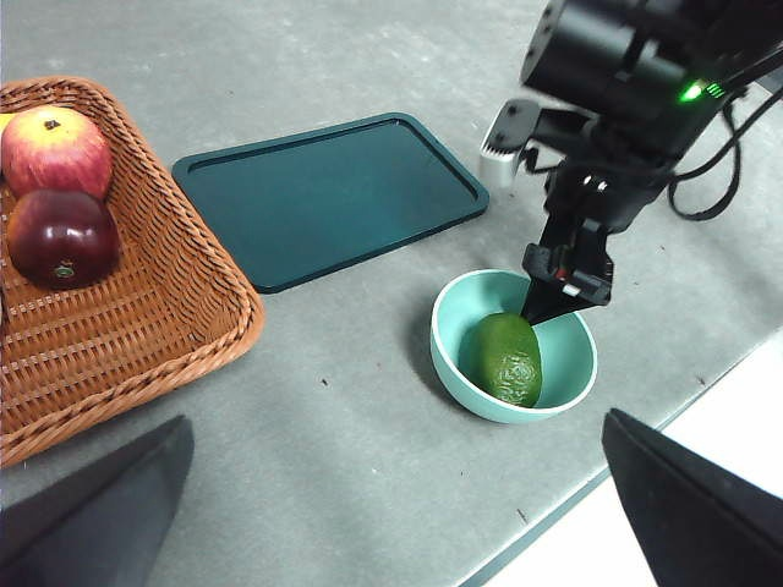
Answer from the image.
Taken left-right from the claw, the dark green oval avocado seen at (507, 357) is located 7cm right.
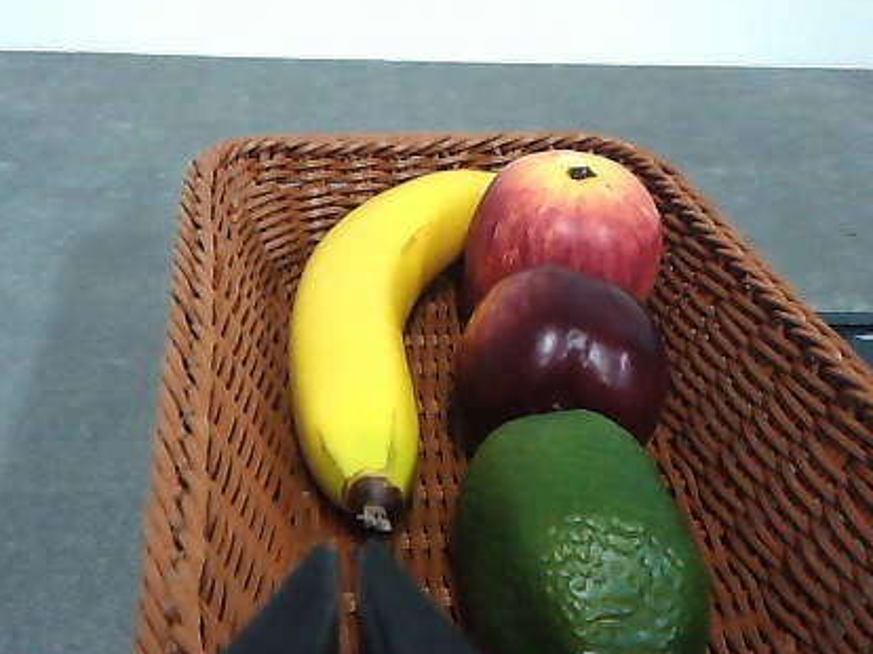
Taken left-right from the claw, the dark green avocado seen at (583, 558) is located 5cm right.
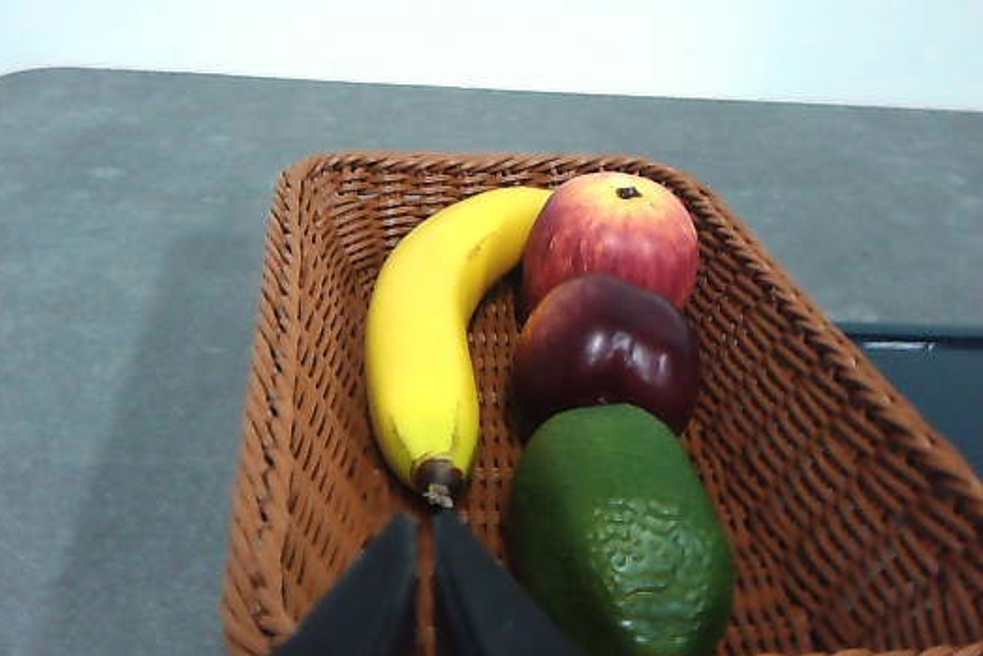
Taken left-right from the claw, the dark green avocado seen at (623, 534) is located 5cm right.
